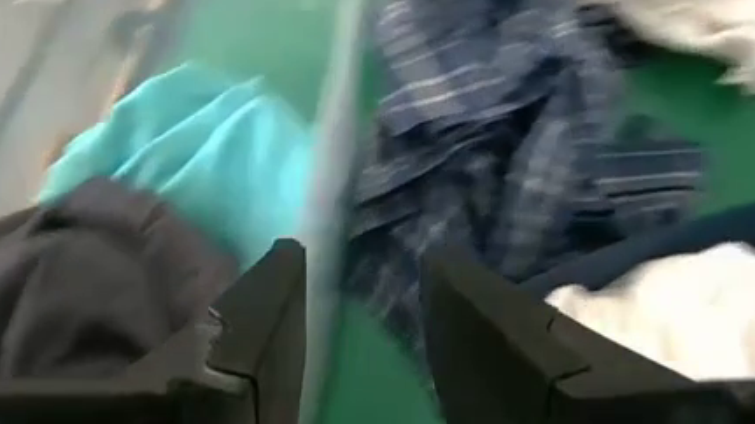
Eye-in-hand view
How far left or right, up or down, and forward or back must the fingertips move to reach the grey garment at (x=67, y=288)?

left 144 millimetres, then down 114 millimetres, then forward 169 millimetres

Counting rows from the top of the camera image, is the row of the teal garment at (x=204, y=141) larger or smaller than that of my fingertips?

smaller

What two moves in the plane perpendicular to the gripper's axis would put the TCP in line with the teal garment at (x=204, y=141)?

left 91 millimetres, then down 73 millimetres

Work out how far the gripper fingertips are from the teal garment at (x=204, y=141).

~327 millimetres

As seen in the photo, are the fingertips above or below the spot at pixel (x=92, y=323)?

above

